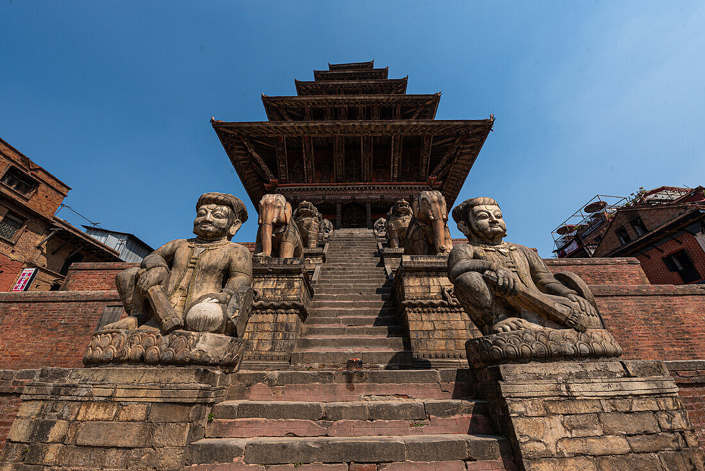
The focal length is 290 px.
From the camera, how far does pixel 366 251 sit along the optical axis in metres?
10.9

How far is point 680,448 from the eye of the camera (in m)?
2.29

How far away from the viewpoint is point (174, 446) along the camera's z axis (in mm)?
2223

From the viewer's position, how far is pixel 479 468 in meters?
2.24

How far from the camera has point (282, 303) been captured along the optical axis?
196 inches

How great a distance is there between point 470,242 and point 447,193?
63.3 ft

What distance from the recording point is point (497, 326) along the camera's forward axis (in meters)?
2.79

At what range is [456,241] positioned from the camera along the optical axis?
1408 centimetres

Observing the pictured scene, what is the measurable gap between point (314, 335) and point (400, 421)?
2.73 metres

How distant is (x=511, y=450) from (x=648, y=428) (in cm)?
113

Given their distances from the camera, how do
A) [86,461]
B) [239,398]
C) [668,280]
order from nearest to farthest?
1. [86,461]
2. [239,398]
3. [668,280]

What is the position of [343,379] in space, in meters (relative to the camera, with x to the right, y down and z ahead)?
(-0.10, 1.56, 3.13)

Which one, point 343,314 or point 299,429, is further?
point 343,314

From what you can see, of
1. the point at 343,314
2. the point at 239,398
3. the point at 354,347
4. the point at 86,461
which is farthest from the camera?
the point at 343,314

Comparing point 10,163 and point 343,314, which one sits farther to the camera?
point 10,163

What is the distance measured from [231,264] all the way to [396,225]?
6.82 metres

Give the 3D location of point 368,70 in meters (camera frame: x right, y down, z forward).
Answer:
(1.69, -17.04, 29.97)

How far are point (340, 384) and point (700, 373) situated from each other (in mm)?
5081

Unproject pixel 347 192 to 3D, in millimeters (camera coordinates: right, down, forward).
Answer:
(-307, -2720, 18453)

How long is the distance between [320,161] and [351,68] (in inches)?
710

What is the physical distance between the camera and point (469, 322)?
4.95 m

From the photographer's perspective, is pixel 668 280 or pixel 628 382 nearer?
pixel 628 382

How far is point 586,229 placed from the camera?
26.2 metres
